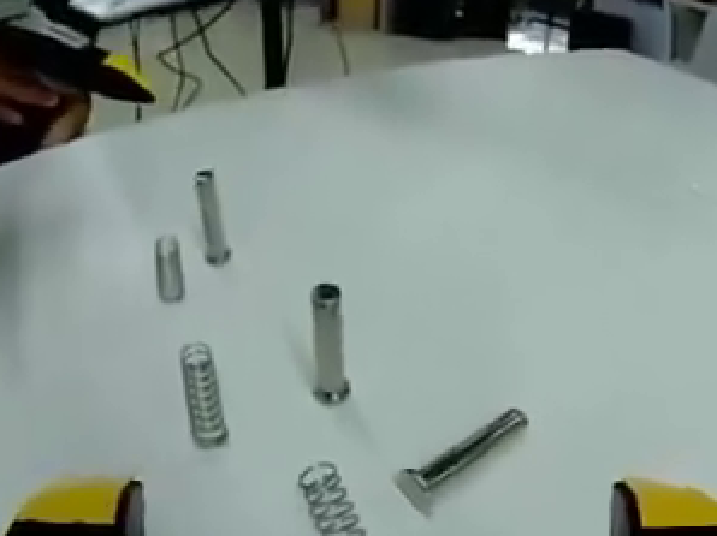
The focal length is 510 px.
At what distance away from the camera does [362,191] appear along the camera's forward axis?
0.388 metres

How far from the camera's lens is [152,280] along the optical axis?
29.7 cm

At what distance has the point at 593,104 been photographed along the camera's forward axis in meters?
0.602

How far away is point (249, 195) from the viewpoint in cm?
38.5

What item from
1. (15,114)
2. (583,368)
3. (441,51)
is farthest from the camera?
(441,51)

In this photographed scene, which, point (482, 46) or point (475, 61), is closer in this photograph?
point (475, 61)

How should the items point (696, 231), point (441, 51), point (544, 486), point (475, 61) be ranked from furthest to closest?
point (441, 51), point (475, 61), point (696, 231), point (544, 486)

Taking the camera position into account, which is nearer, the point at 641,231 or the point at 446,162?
the point at 641,231

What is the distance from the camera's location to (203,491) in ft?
0.596

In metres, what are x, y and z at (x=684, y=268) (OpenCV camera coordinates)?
(0.222, 0.000, 0.298)

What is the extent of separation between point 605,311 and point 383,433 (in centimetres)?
14.9

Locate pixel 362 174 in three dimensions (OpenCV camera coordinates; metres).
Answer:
(0.003, -0.077, 0.413)

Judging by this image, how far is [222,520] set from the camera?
0.561 feet

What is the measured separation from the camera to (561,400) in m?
0.216

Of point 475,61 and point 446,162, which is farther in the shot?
point 475,61

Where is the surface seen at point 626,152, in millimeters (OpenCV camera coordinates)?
(275, -119, 464)

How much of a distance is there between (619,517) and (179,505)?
0.527ft

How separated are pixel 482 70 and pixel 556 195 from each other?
1.368ft

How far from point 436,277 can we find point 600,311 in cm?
9.7

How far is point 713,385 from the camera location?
213 mm

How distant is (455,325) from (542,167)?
0.759ft

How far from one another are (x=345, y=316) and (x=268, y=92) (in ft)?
1.463

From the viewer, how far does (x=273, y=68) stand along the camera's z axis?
2.821 feet
